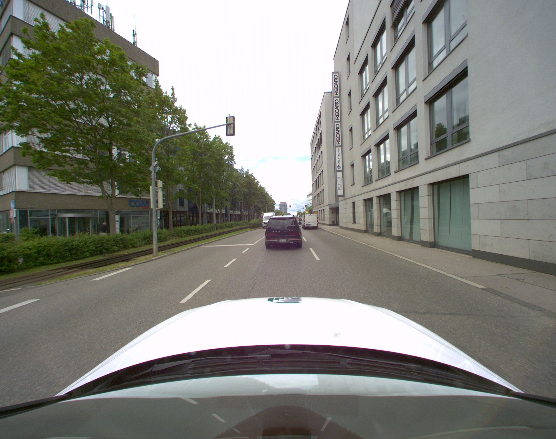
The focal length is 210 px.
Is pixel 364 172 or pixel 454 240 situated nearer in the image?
pixel 454 240

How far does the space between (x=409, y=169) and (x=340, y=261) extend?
665 centimetres

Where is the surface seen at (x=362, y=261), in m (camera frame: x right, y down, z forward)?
(2.75, 1.45, 7.13)

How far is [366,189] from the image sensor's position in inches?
646

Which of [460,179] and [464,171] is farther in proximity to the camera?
[460,179]

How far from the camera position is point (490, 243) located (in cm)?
632

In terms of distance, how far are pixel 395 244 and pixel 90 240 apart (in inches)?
618

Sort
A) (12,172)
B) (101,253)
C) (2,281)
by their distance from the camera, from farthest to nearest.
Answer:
1. (12,172)
2. (101,253)
3. (2,281)

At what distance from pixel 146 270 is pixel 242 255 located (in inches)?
138

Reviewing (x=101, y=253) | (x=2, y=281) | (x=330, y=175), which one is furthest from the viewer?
(x=330, y=175)

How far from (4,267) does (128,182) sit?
8886 millimetres

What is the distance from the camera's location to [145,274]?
253 inches

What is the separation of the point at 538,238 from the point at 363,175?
42.0ft

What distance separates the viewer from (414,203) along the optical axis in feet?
35.3

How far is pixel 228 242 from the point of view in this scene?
50.1 feet

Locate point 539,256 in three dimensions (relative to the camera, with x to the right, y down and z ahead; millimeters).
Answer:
(6281, 915, 5069)

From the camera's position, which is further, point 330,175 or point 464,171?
point 330,175

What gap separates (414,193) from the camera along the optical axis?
1072cm

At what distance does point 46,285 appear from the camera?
5891 millimetres

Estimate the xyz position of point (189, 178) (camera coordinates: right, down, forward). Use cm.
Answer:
(-1042, -450, 2353)

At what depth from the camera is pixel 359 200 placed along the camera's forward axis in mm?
18067

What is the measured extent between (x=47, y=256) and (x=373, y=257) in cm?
1342

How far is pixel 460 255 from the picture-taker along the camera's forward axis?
7.13 meters
